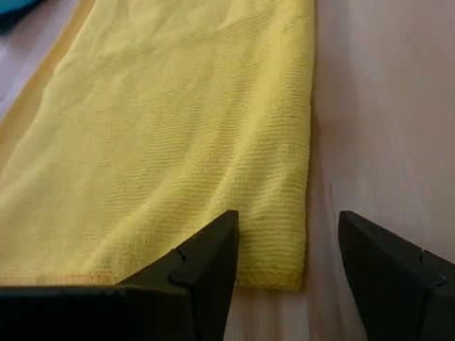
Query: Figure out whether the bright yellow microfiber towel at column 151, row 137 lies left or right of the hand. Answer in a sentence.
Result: For alignment with the bright yellow microfiber towel, the direction of travel is left.
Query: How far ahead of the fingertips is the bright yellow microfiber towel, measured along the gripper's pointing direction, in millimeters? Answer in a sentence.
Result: The approach-axis offset between the TCP and the bright yellow microfiber towel is 61 mm.
